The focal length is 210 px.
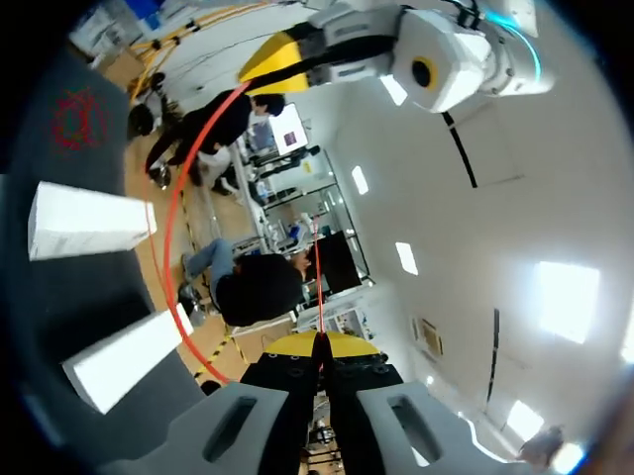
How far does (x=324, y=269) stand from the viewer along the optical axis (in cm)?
221.1

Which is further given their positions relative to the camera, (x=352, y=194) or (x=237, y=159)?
(x=352, y=194)

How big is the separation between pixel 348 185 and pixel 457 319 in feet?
13.025

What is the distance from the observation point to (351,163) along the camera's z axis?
191.50 inches

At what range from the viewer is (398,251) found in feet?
12.680

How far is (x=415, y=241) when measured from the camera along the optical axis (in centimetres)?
308.0

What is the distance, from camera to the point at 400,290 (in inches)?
173.65

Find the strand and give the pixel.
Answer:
[169, 233]

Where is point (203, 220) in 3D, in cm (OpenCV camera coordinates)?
(-139.7, -25.4, 217.3)

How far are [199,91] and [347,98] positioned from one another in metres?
2.748

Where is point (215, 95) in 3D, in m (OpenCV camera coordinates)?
(-1.460, -2.001, 2.058)

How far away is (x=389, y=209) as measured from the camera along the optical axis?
11.946 ft

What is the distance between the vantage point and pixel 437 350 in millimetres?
3184

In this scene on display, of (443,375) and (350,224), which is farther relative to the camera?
(350,224)

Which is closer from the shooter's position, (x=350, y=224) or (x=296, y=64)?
(x=296, y=64)

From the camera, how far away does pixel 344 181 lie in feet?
16.898

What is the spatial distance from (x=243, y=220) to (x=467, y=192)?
3.616 meters

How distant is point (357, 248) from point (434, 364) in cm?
364.5
